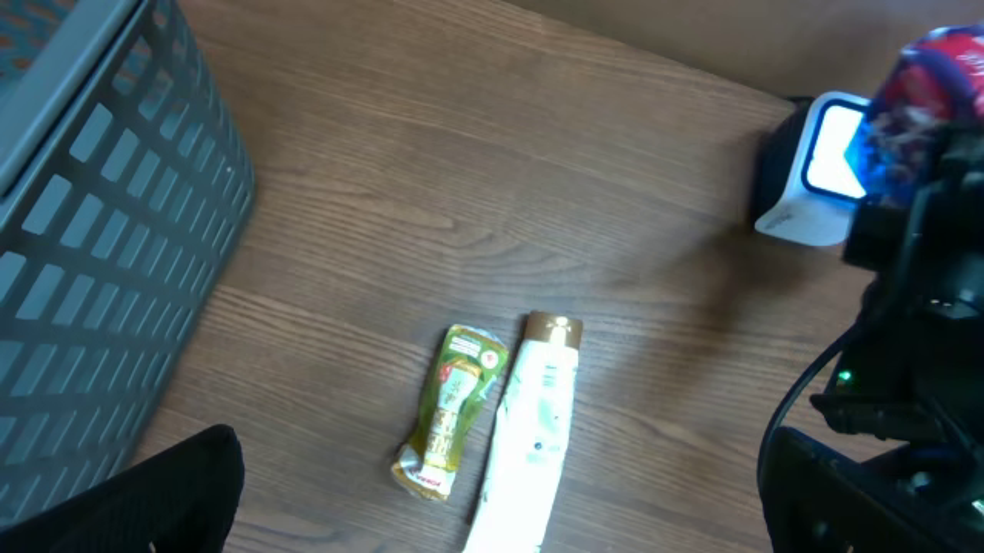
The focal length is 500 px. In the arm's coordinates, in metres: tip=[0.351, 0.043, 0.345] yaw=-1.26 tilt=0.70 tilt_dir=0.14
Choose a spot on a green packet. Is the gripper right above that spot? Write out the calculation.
Green packet: pixel (472, 358)
Going straight down, the gripper lands at: (438, 412)
Gap right in the picture: about 0.026 m
Gap up in the picture: about 0.041 m
Picture right, in the arm's axes = (cos(yaw), sin(yaw)) = (cos(-1.26), sin(-1.26)) = (0.306, -0.952)
Picture up, in the arm's axes = (-sin(yaw), cos(yaw)) = (0.952, 0.306)
Move = gap right * picture right + gap up * picture up = 0.026 * (0.306, -0.952) + 0.041 * (0.952, 0.306) = (0.047, -0.012) m
New position = tip + move = (0.351, 0.043) + (0.047, -0.012) = (0.398, 0.031) m
Distance to move = sqrt(0.047^2 + (-0.012)^2) = 0.049 m
Lined up (within 0.02 m)? 0.049 >= 0.02, so no
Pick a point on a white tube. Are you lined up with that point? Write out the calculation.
White tube: pixel (531, 435)
Going straight down, the gripper lands at: (438, 412)
Gap right in the picture: about 0.076 m
Gap up in the picture: about -0.019 m
Picture right, in the arm's axes = (cos(yaw), sin(yaw)) = (cos(-1.26), sin(-1.26)) = (0.306, -0.952)
Picture up, in the arm's axes = (-sin(yaw), cos(yaw)) = (0.952, 0.306)
Move = gap right * picture right + gap up * picture up = 0.076 * (0.306, -0.952) + (-0.019) * (0.952, 0.306) = (0.005, -0.078) m
New position = tip + move = (0.351, 0.043) + (0.005, -0.078) = (0.356, -0.035) m
Distance to move = sqrt(0.005^2 + (-0.078)^2) = 0.078 m
Lined up (within 0.02 m)? 0.078 >= 0.02, so no
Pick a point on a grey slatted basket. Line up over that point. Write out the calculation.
Grey slatted basket: pixel (128, 168)
Going straight down, the gripper lands at: (438, 412)
Gap right in the picture: about -0.165 m
Gap up in the picture: about 0.122 m
Picture right, in the arm's axes = (cos(yaw), sin(yaw)) = (cos(-1.26), sin(-1.26)) = (0.306, -0.952)
Picture up, in the arm's axes = (-sin(yaw), cos(yaw)) = (0.952, 0.306)
Move = gap right * picture right + gap up * picture up = -0.165 * (0.306, -0.952) + 0.122 * (0.952, 0.306) = (0.066, 0.194) m
New position = tip + move = (0.351, 0.043) + (0.066, 0.194) = (0.417, 0.237) m
Distance to move = sqrt(0.066^2 + 0.194^2) = 0.205 m
Lined up to begin with (within 0.02 m)? 0.205 >= 0.02, so no
